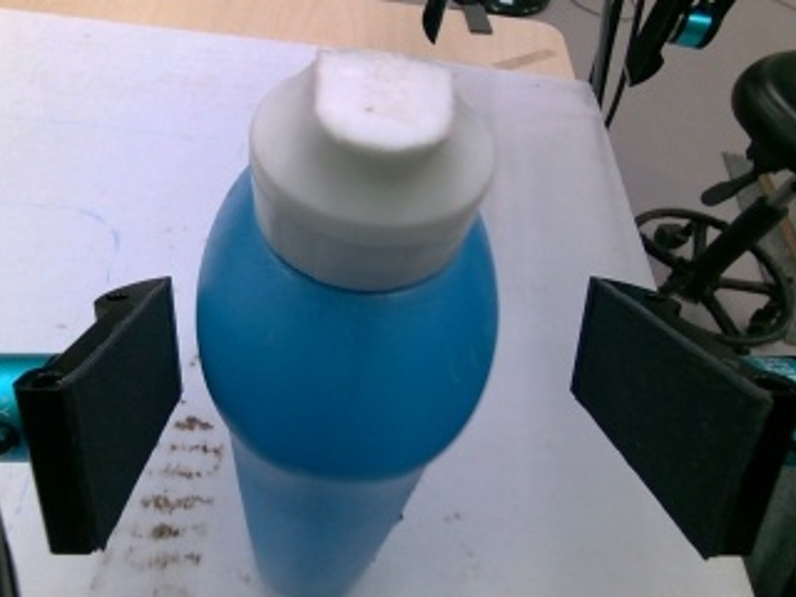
the white flip-top cap near <371, 150> breadth:
1.2 in
est. distance the bottle near <347, 309> to the white flip-top cap near <371, 150>:
1.0 in
